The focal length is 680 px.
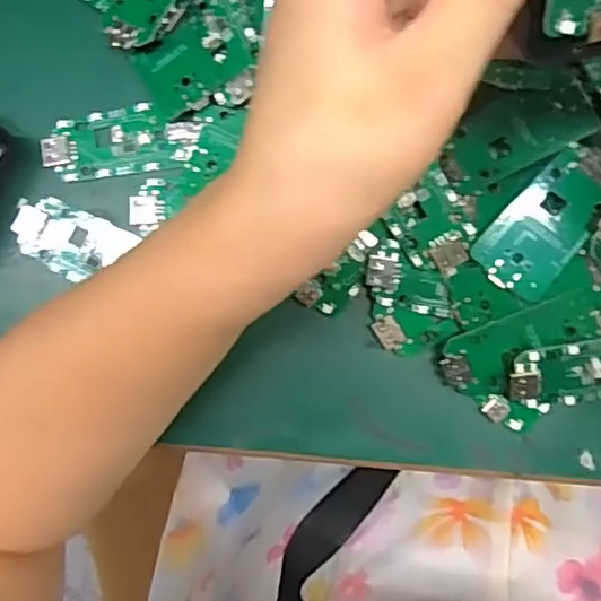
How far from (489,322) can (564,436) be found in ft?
0.201

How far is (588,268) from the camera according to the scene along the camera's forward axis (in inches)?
10.88

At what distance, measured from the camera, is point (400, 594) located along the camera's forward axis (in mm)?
329

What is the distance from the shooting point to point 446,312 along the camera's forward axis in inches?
11.56

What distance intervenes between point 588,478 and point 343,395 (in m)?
0.108

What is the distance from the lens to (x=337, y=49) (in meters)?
0.157

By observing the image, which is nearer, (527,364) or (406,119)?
(406,119)

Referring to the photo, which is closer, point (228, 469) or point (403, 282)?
point (403, 282)

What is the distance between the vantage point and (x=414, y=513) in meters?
0.360

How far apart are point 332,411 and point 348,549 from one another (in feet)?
0.307

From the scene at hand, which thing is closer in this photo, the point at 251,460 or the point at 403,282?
the point at 403,282

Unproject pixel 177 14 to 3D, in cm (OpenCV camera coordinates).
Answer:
(-5.4, -12.7, 28.5)

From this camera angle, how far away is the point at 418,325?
297mm

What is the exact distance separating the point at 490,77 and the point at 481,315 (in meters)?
0.096

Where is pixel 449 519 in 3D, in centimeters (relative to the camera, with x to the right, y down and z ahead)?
(7.2, 10.6, 35.1)

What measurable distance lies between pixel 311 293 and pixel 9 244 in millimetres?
138

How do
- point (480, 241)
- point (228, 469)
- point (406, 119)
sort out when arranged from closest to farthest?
point (406, 119) < point (480, 241) < point (228, 469)

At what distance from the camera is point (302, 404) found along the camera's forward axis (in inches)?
12.02

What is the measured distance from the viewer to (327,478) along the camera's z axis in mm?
405

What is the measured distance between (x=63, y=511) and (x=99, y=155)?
152 millimetres

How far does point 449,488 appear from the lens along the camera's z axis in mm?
368

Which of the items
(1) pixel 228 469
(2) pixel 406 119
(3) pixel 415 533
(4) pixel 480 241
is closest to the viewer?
(2) pixel 406 119

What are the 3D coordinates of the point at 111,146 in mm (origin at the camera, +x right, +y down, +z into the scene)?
(-86, -71, 298)
